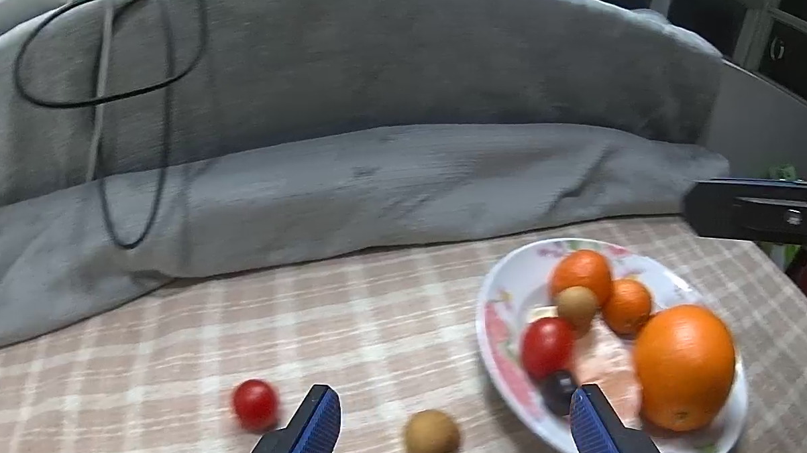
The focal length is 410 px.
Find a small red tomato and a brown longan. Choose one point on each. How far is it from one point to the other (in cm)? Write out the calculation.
Small red tomato: pixel (254, 405), depth ≈ 17.6 cm
Brown longan: pixel (432, 439), depth ≈ 17.6 cm
Difference across the image ≈ 8.7 cm
Depth difference = 17.6 - 17.6 = 0.0 cm
Straight-line distance = √(difference across the image² + depth difference²) = √(8.7² + 0.0²) = 8.7 cm
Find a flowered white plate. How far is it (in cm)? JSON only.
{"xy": [494, 338], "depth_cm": 21.8}
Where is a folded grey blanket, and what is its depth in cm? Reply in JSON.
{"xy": [330, 193], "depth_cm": 25.8}
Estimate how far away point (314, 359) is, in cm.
22.3
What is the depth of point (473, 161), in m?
0.312
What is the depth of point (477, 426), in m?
0.210
